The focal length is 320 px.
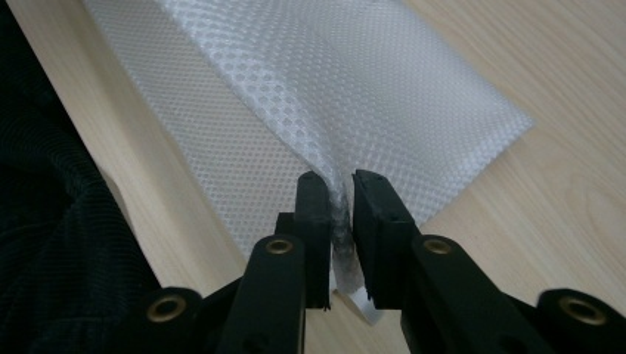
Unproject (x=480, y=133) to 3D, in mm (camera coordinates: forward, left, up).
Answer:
(211, -111, 29)

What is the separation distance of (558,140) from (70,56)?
0.34 metres

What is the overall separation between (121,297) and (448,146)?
8.37 inches

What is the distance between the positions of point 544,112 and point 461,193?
0.308ft

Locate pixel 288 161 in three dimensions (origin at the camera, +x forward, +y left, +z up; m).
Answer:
(0.197, 0.015, 0.009)

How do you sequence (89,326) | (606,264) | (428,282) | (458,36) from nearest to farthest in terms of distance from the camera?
(428,282) → (89,326) → (606,264) → (458,36)

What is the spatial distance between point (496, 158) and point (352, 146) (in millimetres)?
117

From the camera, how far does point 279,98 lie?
0.10 m

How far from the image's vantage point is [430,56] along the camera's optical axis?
0.23m

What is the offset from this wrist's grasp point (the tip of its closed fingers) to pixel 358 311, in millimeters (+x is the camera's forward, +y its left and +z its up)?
(70, -17, -71)

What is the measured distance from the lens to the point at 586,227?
206 millimetres

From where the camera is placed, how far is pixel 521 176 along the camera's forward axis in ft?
0.70

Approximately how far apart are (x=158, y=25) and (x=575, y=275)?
1.048 feet

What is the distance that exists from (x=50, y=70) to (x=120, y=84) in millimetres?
48

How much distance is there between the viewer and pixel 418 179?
18.3 cm

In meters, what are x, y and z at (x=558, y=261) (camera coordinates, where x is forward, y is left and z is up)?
(0.199, -0.154, -0.053)

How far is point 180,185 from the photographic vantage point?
19.8 centimetres

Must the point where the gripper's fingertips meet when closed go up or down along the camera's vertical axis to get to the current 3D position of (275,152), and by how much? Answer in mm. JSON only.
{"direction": "up", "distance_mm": 21}

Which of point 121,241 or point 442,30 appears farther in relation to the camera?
point 442,30

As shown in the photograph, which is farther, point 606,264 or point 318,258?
point 606,264

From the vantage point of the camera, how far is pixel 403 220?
0.07 metres

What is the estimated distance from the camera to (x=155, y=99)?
212mm

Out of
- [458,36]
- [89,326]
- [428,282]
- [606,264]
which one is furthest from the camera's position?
[458,36]

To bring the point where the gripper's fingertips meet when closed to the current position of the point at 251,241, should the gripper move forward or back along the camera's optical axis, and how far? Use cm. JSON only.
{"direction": "forward", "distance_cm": 7.5}

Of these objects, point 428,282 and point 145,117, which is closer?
point 428,282

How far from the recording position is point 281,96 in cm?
10.5

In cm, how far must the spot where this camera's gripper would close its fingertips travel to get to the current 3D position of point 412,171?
8.4
